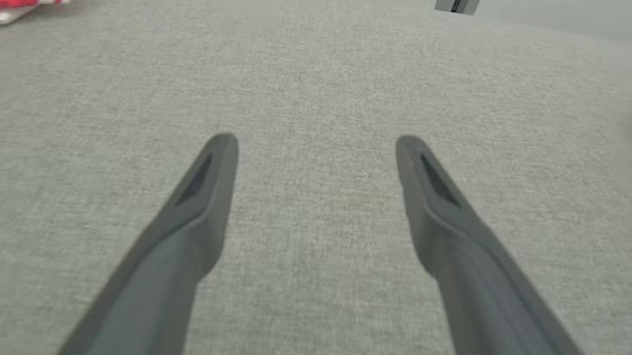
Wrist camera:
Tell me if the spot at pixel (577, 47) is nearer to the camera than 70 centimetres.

Yes

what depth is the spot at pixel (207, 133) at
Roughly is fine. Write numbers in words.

Twenty centimetres

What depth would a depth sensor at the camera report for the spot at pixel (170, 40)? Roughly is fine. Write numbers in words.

Twenty-six centimetres

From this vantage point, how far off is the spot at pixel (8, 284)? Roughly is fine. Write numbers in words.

Fourteen centimetres

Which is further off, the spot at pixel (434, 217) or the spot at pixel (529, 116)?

The spot at pixel (529, 116)

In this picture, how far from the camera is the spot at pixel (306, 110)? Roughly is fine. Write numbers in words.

Twenty-two centimetres

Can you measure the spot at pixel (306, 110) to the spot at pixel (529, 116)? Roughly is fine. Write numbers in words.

Thirteen centimetres

